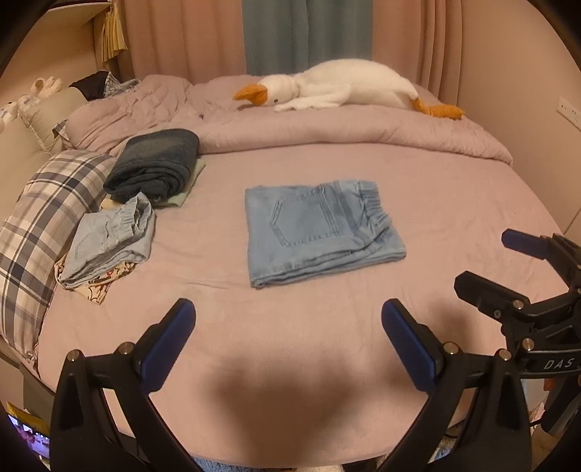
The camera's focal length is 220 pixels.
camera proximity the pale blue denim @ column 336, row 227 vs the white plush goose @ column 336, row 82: pale blue denim
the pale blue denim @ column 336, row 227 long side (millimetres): 227
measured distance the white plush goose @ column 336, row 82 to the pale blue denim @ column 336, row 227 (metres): 0.600
